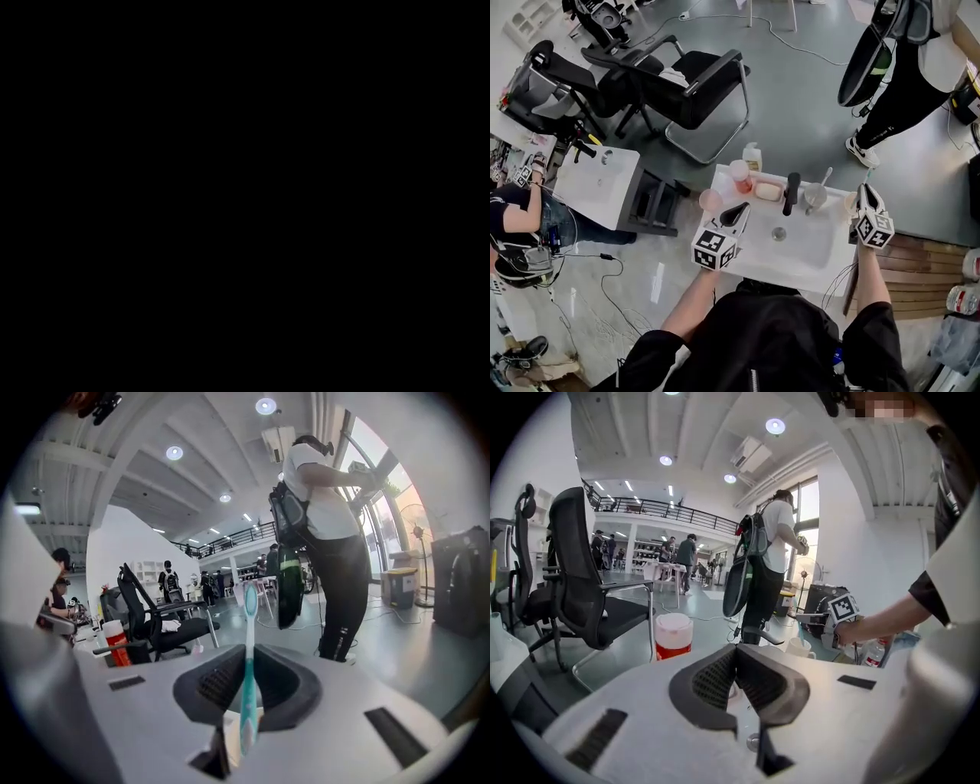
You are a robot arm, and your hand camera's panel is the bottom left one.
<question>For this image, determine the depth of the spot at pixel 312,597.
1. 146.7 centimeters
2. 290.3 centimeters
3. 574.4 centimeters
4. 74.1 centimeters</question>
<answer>2.</answer>
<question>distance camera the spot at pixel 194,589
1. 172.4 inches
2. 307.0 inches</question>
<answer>1.</answer>
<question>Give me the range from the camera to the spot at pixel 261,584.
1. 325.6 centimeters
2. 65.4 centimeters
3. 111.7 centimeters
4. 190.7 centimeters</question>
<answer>4.</answer>
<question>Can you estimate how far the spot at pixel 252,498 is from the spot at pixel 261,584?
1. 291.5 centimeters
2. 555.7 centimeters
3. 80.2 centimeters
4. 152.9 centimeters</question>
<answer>2.</answer>
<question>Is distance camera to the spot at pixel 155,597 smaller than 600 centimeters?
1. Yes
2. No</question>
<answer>1.</answer>
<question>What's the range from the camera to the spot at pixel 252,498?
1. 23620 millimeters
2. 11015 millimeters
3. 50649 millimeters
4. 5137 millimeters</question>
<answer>4.</answer>
